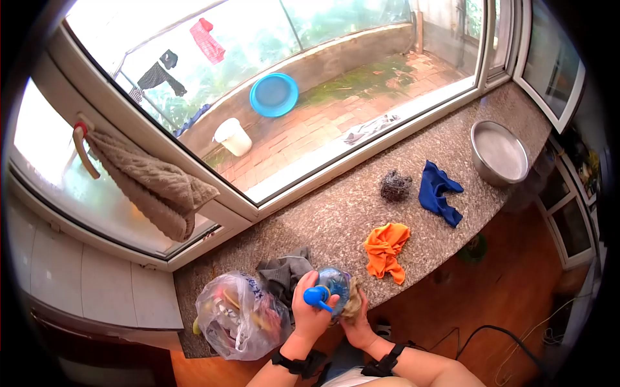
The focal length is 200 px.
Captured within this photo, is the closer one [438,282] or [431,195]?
[431,195]

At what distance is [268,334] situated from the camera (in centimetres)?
43.0

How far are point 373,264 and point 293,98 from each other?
204.3 cm

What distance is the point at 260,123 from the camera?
7.097ft

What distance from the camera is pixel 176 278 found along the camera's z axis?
701mm

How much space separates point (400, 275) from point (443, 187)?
310 mm

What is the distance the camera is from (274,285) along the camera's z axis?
21.20 inches

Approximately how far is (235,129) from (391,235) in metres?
1.79

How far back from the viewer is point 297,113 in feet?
6.80

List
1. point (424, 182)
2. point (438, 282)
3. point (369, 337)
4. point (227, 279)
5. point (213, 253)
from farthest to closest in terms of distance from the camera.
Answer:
1. point (438, 282)
2. point (213, 253)
3. point (424, 182)
4. point (227, 279)
5. point (369, 337)

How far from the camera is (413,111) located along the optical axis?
2.170ft

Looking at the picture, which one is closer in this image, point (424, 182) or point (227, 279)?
point (227, 279)

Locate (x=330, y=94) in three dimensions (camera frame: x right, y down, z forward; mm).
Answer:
(244, -1179, 2071)

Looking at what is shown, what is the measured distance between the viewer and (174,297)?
0.63 meters

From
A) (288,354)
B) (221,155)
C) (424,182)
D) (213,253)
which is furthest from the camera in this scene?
(221,155)

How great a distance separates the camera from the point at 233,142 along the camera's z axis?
188.5 centimetres

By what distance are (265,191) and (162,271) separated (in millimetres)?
600

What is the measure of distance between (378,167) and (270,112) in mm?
1800

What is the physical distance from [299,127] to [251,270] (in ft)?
5.49

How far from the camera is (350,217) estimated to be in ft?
2.02

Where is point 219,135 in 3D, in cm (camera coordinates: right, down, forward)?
(-89.7, -60.5, 177.0)

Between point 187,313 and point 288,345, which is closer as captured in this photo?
point 288,345

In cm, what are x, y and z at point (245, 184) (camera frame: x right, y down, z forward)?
(-62.8, -11.6, 186.1)
